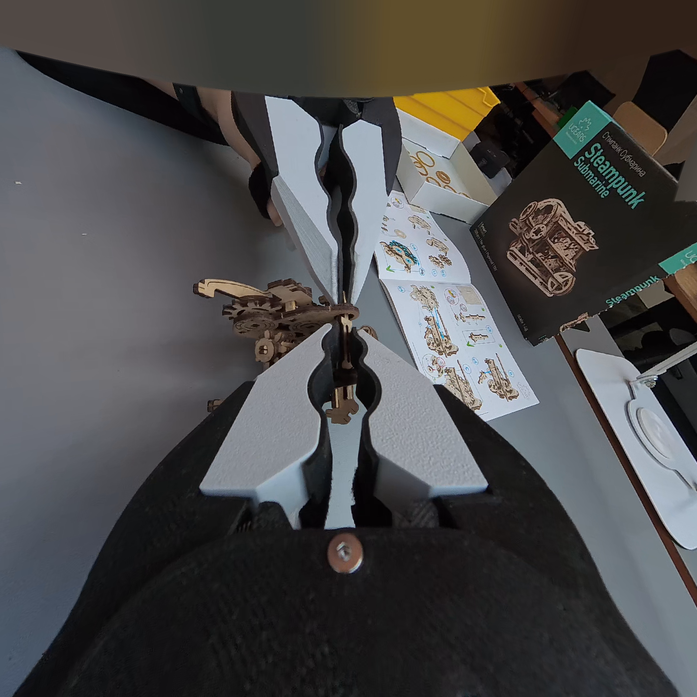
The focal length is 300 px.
[request] Let me know the depth of the dark model box near column 571, row 236. Round it.
[reply] 0.31 m.
[request] Let me know the depth of the partly built wooden model near column 271, row 317. Round it.
[reply] 0.14 m.
[request] Let me know the depth of the slender notched wooden shaft near column 347, row 362. Round it.
[reply] 0.14 m.
[request] Let me know the depth of the white base plate near column 647, row 433. Round it.
[reply] 0.36 m.
[request] Let me know the depth of the grey table near column 90, row 259. Round it.
[reply] 0.18 m.
[request] Let me know the depth of the spot at column 352, row 311. Round it.
[reply] 0.14 m.
[request] From the camera's point of view, which is nearer: the spot at column 172, row 416 or the spot at column 536, row 245?
[reply] The spot at column 172, row 416.
[request] Is the distance from the camera to the spot at column 581, row 240 greater than the distance to the spot at column 63, row 590?
[reply] Yep.
